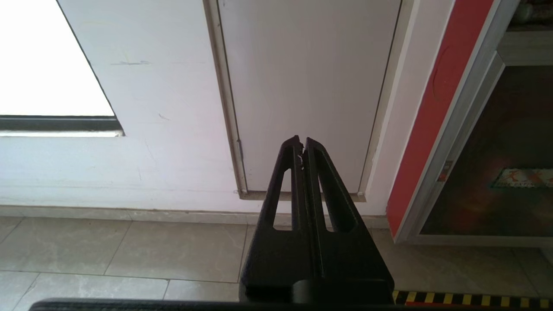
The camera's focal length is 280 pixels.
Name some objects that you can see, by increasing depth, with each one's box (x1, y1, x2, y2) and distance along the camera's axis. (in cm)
- glass door: [420, 66, 553, 237]; 89.3 cm
- white door panel: [219, 0, 400, 193]; 90.9 cm
- window: [0, 0, 123, 136]; 108.7 cm

